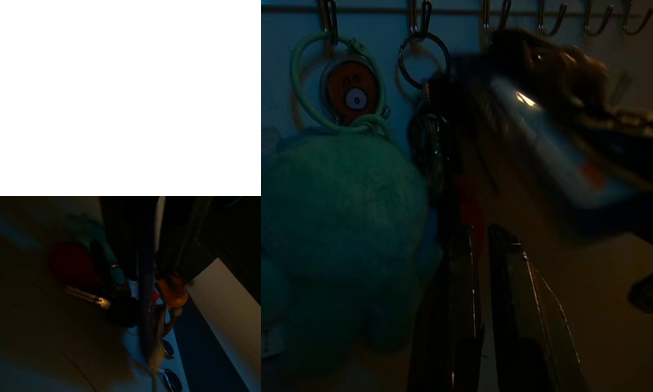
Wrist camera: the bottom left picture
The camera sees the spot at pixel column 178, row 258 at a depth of 3 inches.
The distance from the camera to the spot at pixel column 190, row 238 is 3 inches.
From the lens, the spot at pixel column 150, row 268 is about 3 inches away.
